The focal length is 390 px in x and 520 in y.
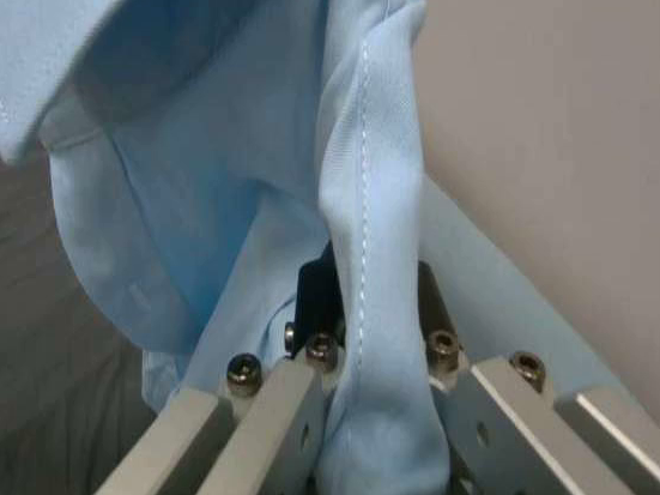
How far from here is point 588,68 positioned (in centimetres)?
48.1

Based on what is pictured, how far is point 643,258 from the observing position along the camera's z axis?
504mm

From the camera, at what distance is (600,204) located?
51.9cm

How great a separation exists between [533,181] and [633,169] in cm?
11.4

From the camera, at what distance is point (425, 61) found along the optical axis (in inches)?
24.14

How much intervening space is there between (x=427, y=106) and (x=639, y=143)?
278 mm

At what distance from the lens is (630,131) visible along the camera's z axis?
0.47m

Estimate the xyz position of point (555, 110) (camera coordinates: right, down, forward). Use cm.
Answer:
(29.7, -13.5, 52.0)

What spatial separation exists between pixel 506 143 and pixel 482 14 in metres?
0.14

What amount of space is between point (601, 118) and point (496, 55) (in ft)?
0.48

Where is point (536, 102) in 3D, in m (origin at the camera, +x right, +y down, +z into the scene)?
(0.279, -0.147, 0.533)

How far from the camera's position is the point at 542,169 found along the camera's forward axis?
554 millimetres

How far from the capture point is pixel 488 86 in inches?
22.41

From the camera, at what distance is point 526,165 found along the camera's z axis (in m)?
0.57

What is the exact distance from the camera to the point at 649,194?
48.0cm

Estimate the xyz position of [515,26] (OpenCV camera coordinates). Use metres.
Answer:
(0.245, -0.218, 0.520)

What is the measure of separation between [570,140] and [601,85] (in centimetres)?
6.0
